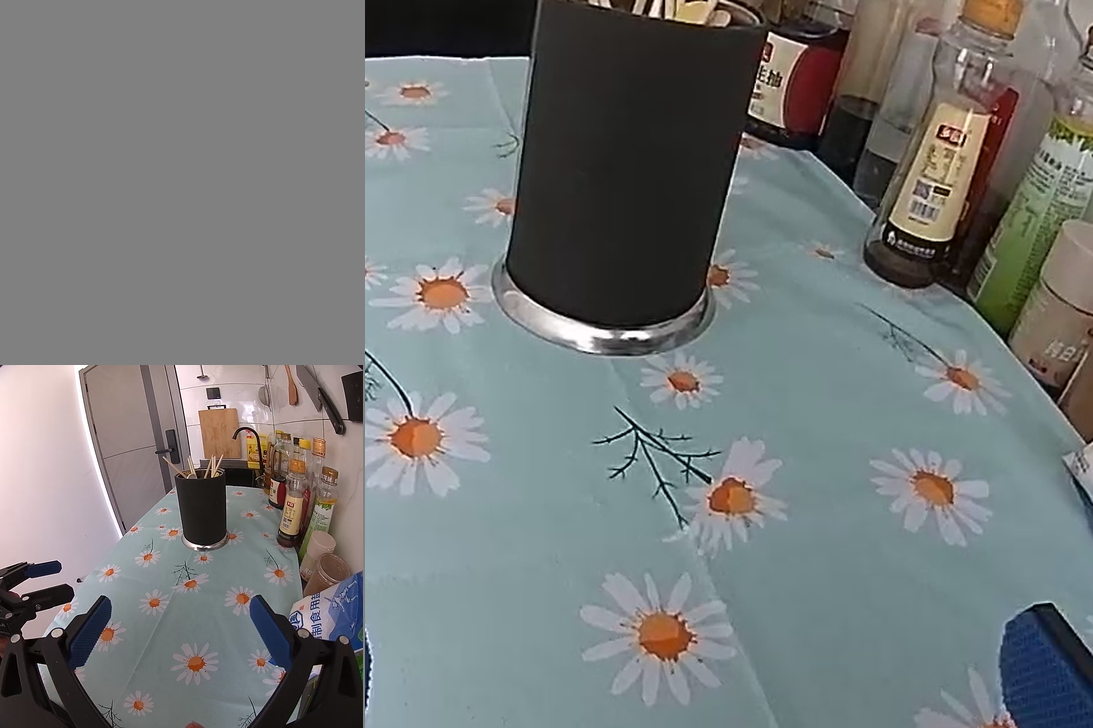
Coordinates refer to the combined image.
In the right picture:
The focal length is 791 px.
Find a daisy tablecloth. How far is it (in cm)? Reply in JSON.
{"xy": [559, 564], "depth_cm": 28.7}
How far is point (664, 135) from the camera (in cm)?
32.8
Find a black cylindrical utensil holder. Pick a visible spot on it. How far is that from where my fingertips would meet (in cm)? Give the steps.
Where the fingertips would meet: pixel (689, 603), depth ≈ 13.1 cm
Black cylindrical utensil holder: pixel (619, 169), depth ≈ 33.6 cm
Ahead = object depth - fingertip depth = 33.6 - 13.1 = 20.5 cm
Right of the fingertips ≈ -3.1 cm
Down from the fingertips ≈ -13.4 cm
Distance = √(ahead² + right² + down²) = √(20.5² + (-3.1)² + (-13.4)²) = 24.7 cm
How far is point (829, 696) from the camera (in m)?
0.266
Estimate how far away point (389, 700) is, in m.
0.231
